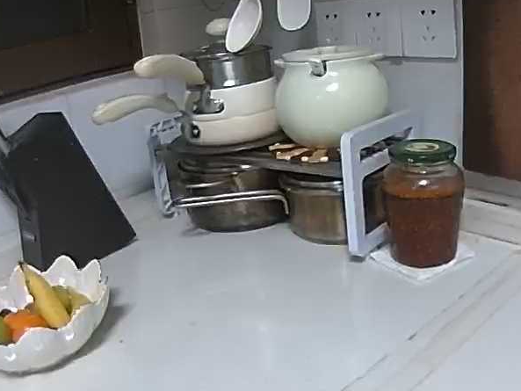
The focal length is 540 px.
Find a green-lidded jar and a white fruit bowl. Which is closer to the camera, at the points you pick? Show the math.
Green-lidded jar: at (421, 174), depth ≈ 61.7 cm
White fruit bowl: at (40, 349), depth ≈ 48.2 cm
Compare the depths: 48.2 < 61.7
Closer: white fruit bowl
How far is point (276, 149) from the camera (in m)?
0.724
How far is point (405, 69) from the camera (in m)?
0.738
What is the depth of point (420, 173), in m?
0.617
